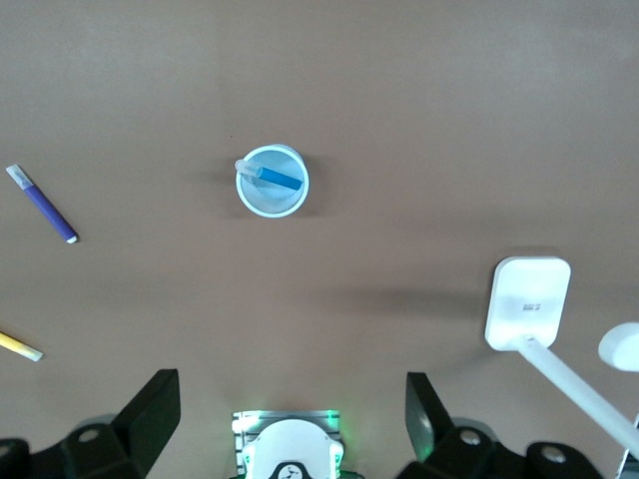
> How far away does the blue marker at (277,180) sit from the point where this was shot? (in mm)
538 mm
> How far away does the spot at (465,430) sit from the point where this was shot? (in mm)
107 mm
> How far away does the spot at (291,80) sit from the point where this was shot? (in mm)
534 mm
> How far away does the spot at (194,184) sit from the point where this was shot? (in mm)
573 mm
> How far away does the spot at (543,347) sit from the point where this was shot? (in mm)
620 mm
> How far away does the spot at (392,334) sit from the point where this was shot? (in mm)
660 mm
